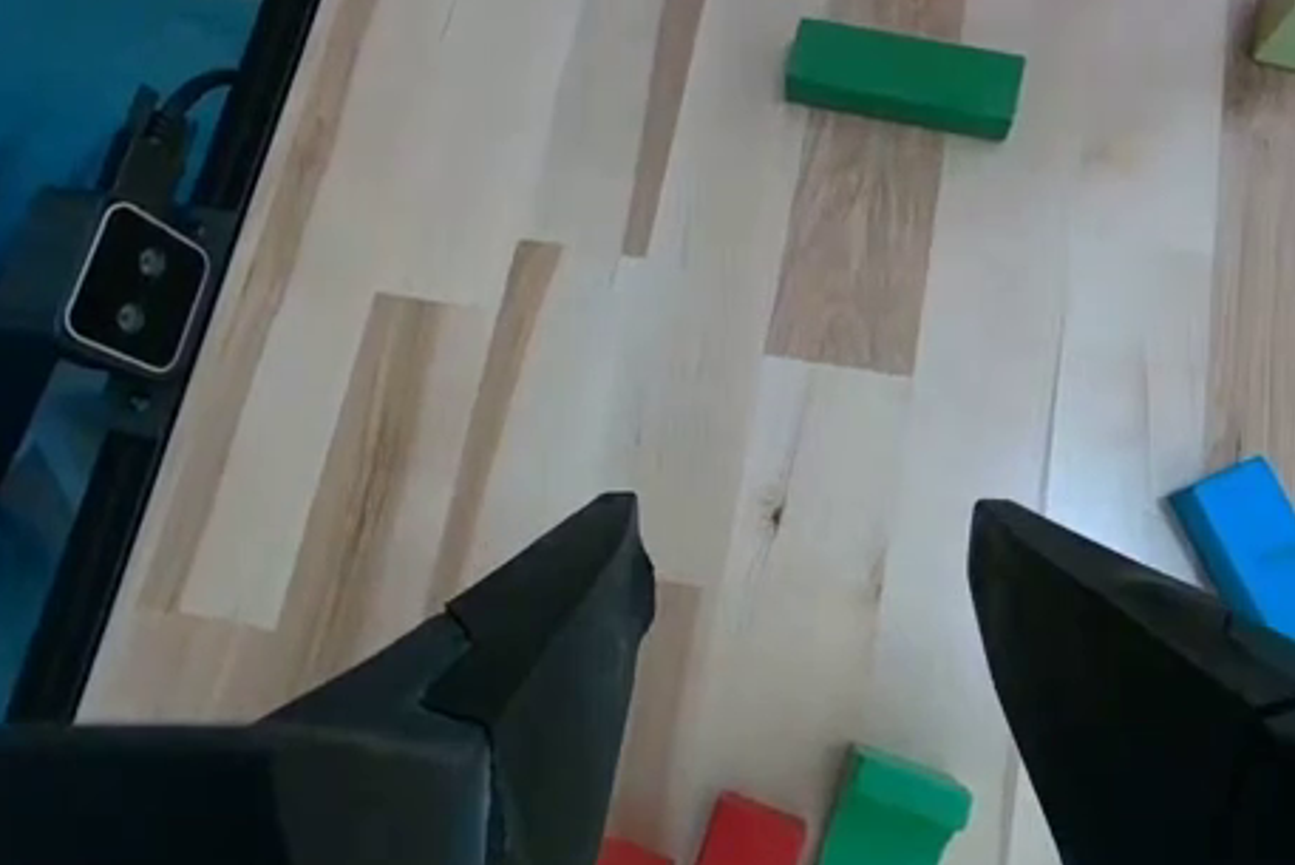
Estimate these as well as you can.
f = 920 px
**If you convert top-origin pixel y to y-up coordinates using y' = height - y, which has the smaller y', the blue block at (1236, 514) or the green bar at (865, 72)?**
the blue block

**Scrolling through this picture from its lower end, which of the blue block at (1236, 514) or the green bar do you come across first?**
the blue block

**Would the blue block at (1236, 514) have to shift right in the image to move horizontally toward the green bar?**
no

**For someone behind the camera facing the same way, is the green bar on their right-hand side?**
yes

**Would shoving the blue block at (1236, 514) rightward bring it closer to the middle of the picture?**
no

